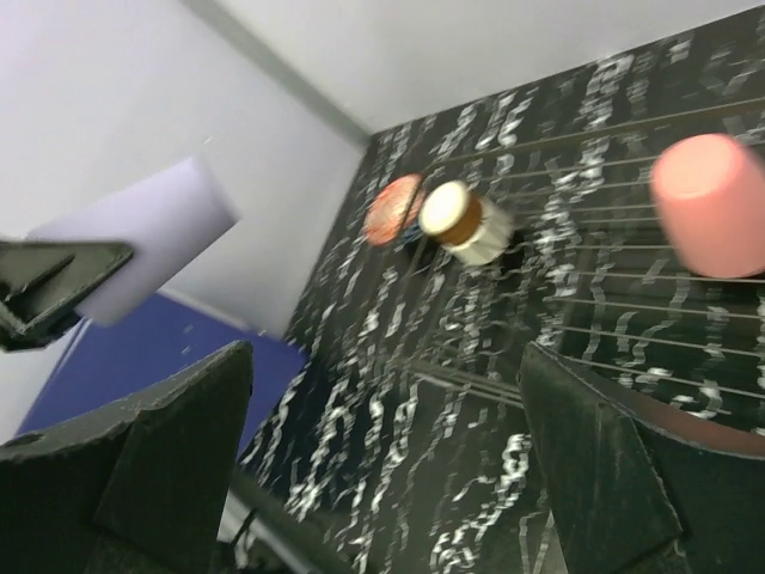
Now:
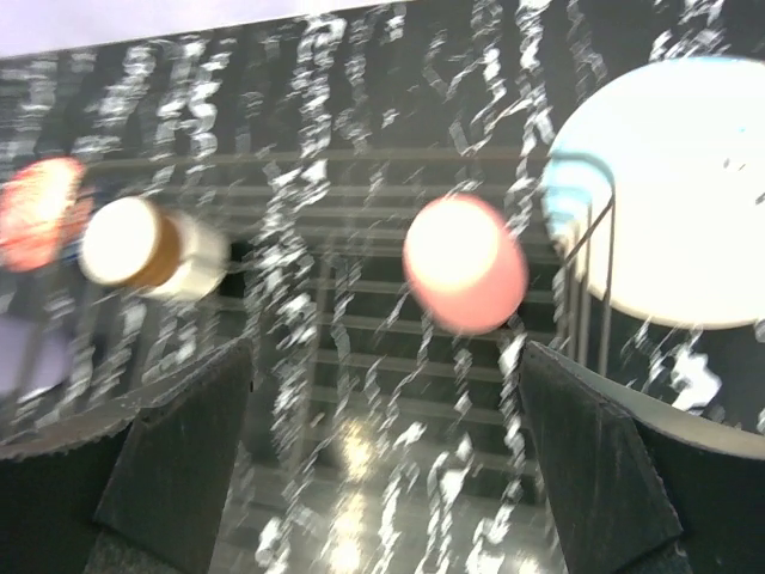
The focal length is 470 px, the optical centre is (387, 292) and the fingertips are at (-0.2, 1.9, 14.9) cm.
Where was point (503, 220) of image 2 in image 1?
out of view
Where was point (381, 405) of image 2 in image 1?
[629, 345]
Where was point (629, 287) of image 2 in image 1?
out of view
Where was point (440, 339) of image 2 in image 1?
[697, 300]
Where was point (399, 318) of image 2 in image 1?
[657, 275]
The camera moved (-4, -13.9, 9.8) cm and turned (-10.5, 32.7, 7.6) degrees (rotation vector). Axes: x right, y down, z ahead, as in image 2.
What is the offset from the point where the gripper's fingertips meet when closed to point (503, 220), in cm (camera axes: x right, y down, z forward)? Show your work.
In image 1: out of view, so can't triangulate
Depth ~ 38.8 cm
Right of the camera = (x - centre x) * depth / focal length = (503 - 387) * 38.8 / 470 = 9.6 cm
Down from the camera = (y - centre y) * depth / focal length = (220 - 292) * 38.8 / 470 = -5.9 cm
From the fingertips = (right, down, depth) - fingertips = (9.6, -5.9, 38.8) - (-0.2, 1.9, 14.9) = (9.8, -7.8, 23.9) cm
If I closed now, would that point be between the fingertips? no
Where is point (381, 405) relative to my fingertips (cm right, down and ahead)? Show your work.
In image 1: (629, 345)
Lens distortion: small
Without the rotation = (629, 345) rotated by (10.5, -32.7, -7.6) degrees = (341, 243)
Disparity in y = 243 - 405 = -162 px
Pixels from centre = 243 - 292 = -49 px
Depth = (focal length * move down - pixels from centre * move ahead) / disparity = (470 * (-13.9) - (-49) * 9.8) / (-162) = (-6533 - (-480.2)) / (-162) = -6052.8 / (-162) = 37.4 cm
Right of the camera ~ -0.4 cm
Down from the camera ~ 9.1 cm
From the fingertips = (right, down, depth) - fingertips = (-0.4, 9.1, 37.4) - (-0.2, 1.9, 14.9) = (-0.2, 7.2, 22.5) cm
If I closed now, would that point be between the fingertips? no
